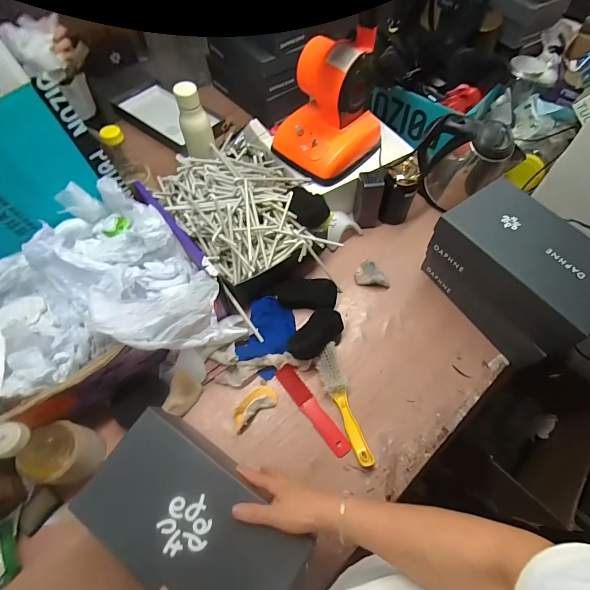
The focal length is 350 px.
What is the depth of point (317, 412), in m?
0.63
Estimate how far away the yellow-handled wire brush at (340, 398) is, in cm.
63.4
